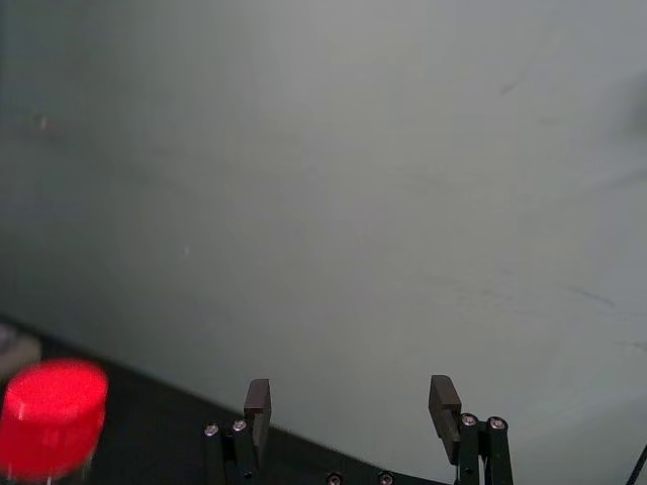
- the spot at (344, 410) camera distance: 702 mm.
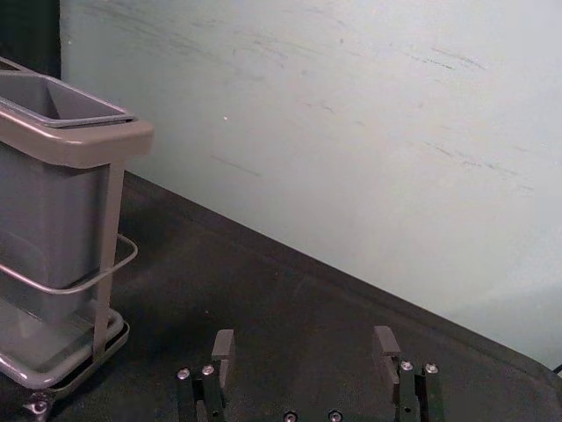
- the spot at (183, 55) camera distance: 688 mm.
